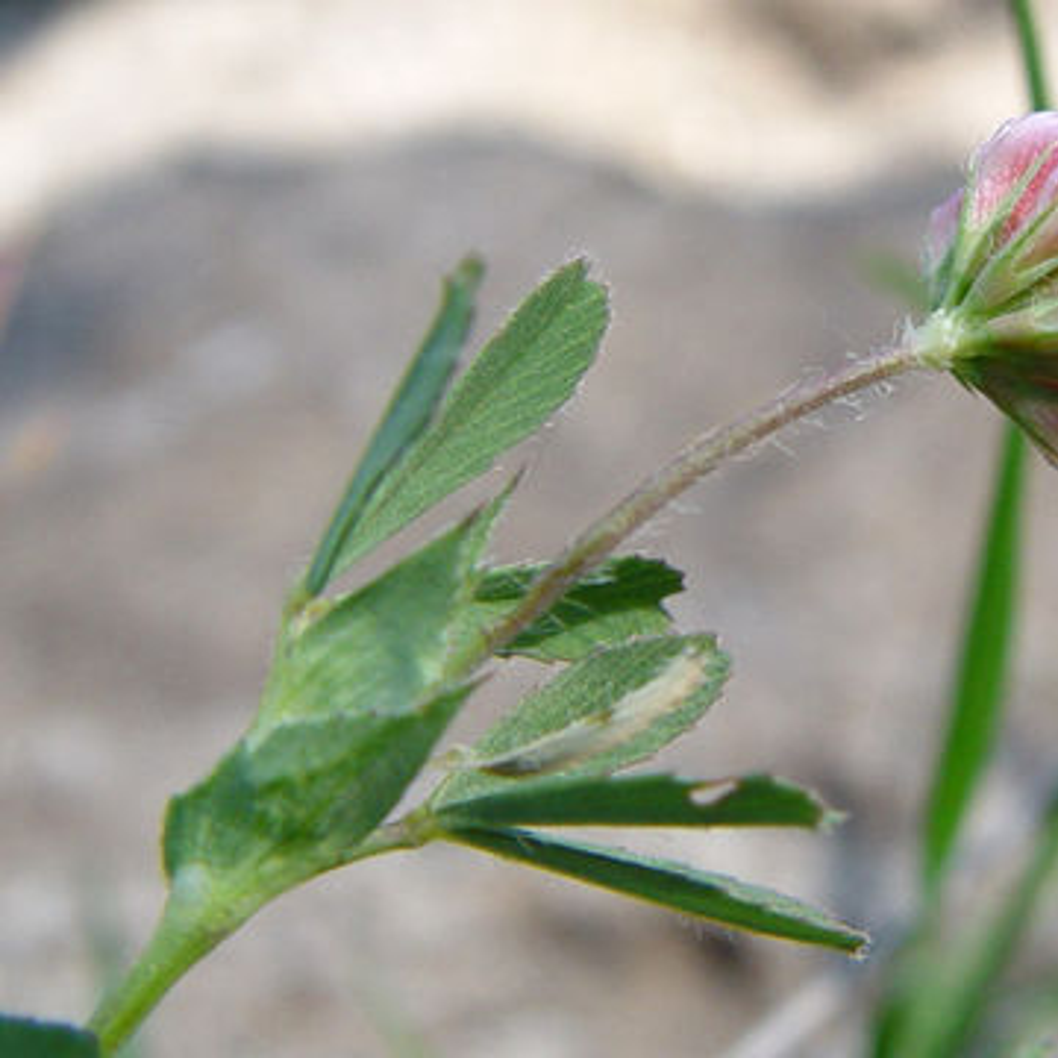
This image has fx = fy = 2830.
The distance from the camera to the green leaflet at (671, 886) is 8 cm.
The camera depth at the plant stem at (689, 477) is 7 cm.
From the viewpoint of this photo, the spot at pixel (407, 633) is 8 cm away.
In this image, the depth of the spot at pixel (357, 615) is roughly 8 cm.
Along the camera's viewing axis, the spot at pixel (501, 374) is 8 cm out.
The distance of the spot at pixel (501, 374) from the spot at pixel (357, 615) is about 1 cm.
The distance from the camera to the spot at pixel (451, 824) is 8 cm.
